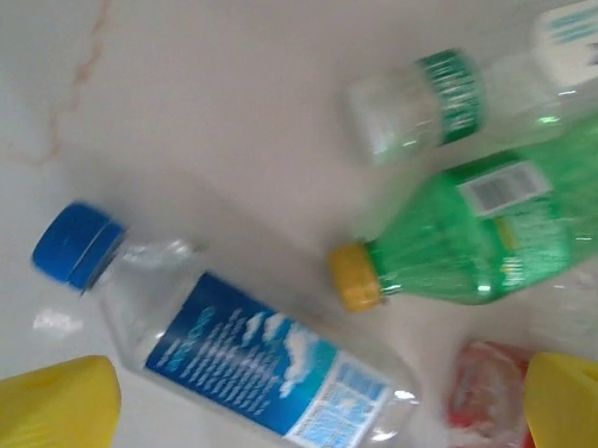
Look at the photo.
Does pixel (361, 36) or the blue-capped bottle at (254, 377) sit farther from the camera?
Pixel (361, 36).

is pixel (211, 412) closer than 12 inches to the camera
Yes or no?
Yes.

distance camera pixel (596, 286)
214 millimetres.

